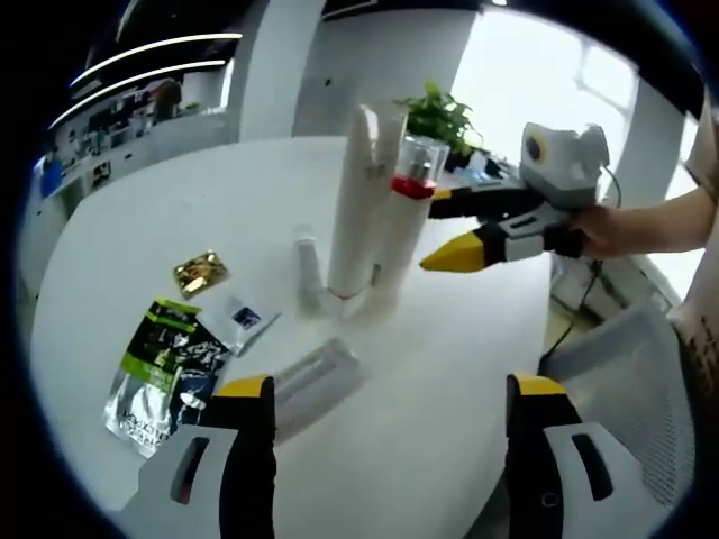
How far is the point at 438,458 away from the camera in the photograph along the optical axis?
0.455ft

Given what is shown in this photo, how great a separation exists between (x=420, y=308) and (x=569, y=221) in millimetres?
178

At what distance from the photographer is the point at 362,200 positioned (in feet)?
0.489

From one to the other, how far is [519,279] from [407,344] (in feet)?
0.877

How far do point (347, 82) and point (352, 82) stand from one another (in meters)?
0.070

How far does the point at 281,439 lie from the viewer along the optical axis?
5.02 inches

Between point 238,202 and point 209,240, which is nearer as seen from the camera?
point 209,240

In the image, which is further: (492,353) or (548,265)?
(548,265)

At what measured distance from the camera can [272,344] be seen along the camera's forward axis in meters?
0.186

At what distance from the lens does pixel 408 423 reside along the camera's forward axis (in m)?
0.159

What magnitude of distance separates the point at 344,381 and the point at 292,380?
0.130 ft

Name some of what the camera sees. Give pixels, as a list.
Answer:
- small clear bottle (307,270)
- sachets (157,364)
- clear tube (316,376)

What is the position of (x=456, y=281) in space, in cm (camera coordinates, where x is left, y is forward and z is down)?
(-10.3, 31.8, 0.6)

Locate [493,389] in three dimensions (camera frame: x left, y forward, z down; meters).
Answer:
(-0.108, 0.196, 0.109)

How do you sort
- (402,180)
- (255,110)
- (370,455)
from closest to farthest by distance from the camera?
1. (370,455)
2. (402,180)
3. (255,110)

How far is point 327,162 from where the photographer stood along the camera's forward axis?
2.115 ft

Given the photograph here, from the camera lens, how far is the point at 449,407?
0.177 m

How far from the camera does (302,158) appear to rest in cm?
63.1
